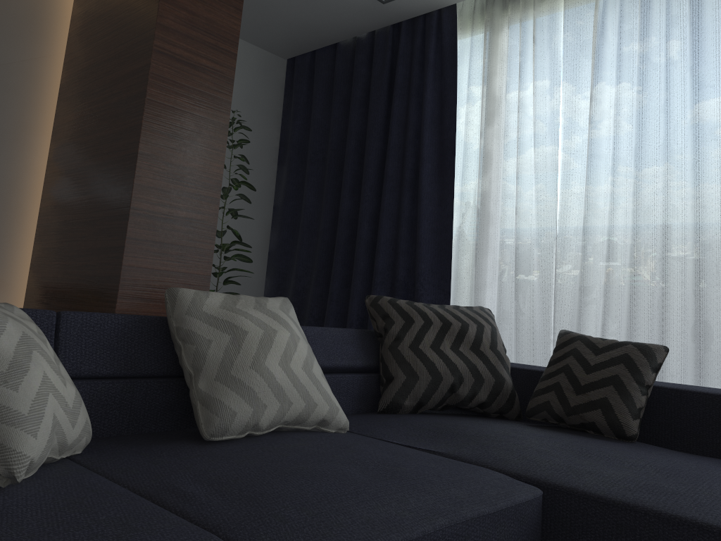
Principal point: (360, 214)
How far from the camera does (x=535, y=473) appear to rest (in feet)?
5.07

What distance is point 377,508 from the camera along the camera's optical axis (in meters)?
1.16

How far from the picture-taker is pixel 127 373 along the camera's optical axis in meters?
1.65

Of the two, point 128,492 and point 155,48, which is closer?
point 128,492

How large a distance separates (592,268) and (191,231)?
1934 mm

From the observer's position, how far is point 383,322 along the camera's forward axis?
7.98 feet

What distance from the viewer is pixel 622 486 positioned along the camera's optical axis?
1.46 metres

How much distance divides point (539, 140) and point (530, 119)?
6.1 inches

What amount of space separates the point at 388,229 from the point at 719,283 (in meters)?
1.81

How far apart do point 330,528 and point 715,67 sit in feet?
8.94

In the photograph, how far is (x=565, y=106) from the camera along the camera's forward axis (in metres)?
3.27

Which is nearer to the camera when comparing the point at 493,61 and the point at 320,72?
the point at 493,61

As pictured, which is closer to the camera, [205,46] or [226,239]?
[205,46]

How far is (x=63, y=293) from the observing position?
303 centimetres

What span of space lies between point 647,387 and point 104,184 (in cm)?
244

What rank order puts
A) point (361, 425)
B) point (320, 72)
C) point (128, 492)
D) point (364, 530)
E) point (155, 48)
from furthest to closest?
point (320, 72), point (155, 48), point (361, 425), point (128, 492), point (364, 530)

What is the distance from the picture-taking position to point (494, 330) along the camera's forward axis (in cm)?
252

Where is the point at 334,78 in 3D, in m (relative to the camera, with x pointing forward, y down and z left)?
(4.48, -0.98, 0.19)

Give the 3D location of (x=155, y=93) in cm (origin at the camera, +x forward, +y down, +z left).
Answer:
(284, -55, 93)

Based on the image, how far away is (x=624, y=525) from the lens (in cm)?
136

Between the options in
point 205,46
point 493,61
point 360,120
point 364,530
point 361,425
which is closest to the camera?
point 364,530

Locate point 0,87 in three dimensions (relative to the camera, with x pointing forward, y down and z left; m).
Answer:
(3.43, -0.70, 1.98)

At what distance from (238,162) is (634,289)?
2748 mm
